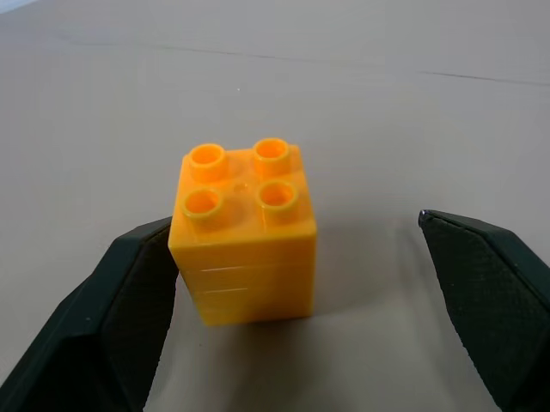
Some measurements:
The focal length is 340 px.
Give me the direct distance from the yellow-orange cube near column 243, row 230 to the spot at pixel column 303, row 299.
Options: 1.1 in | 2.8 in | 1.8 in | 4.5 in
1.1 in
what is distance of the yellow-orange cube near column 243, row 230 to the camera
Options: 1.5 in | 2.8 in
2.8 in
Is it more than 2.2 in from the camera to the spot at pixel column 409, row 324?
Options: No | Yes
Yes
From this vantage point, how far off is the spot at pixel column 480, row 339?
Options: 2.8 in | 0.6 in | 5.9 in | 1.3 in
2.8 in
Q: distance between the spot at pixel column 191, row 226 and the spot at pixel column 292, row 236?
0.8 in
